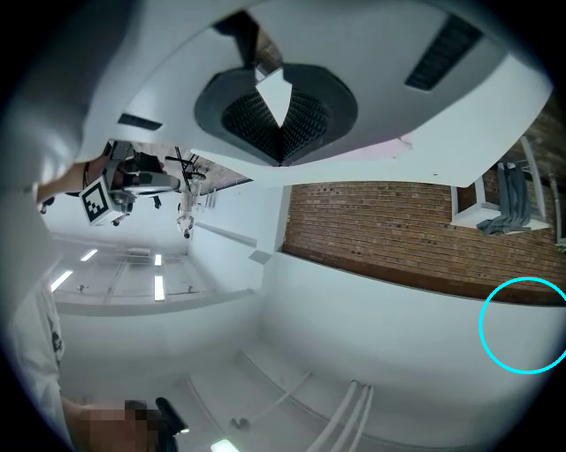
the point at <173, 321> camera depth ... 1.06 metres
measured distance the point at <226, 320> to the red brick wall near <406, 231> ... 2.48 metres
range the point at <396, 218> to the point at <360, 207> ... 0.43 metres
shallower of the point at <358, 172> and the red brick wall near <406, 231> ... The point at <358, 172>
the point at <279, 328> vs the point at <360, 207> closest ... The point at <360, 207>
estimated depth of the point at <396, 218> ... 1.18 metres
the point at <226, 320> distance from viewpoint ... 1.57 metres
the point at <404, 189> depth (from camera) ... 1.14 metres
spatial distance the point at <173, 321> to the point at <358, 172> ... 2.12 metres
